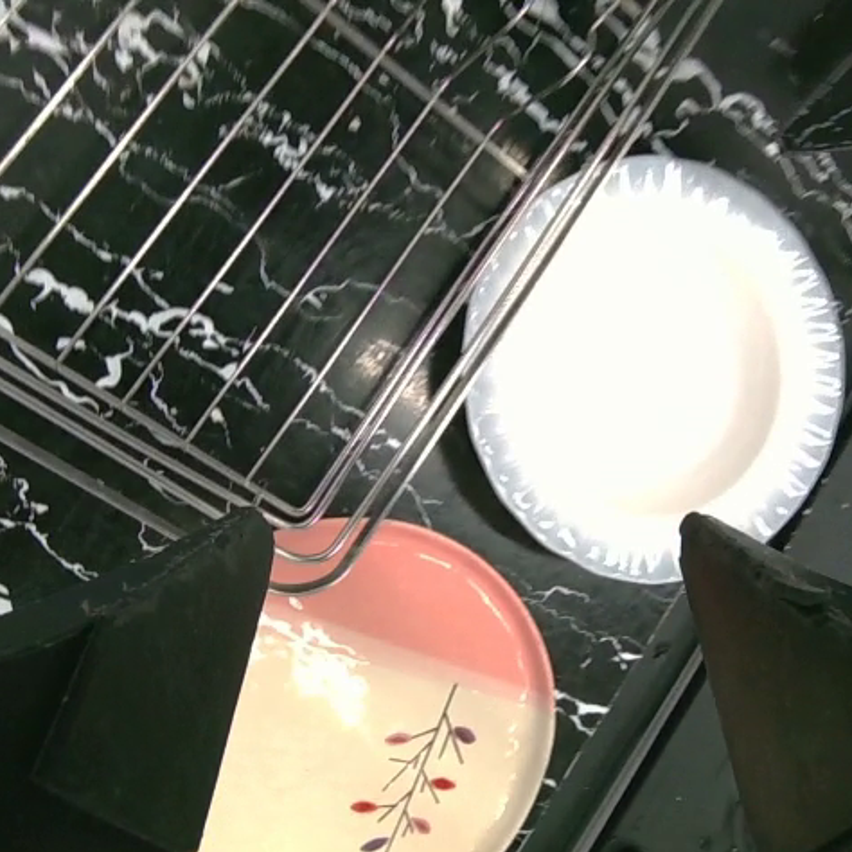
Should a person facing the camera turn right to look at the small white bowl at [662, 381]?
no
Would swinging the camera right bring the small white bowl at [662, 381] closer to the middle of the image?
yes
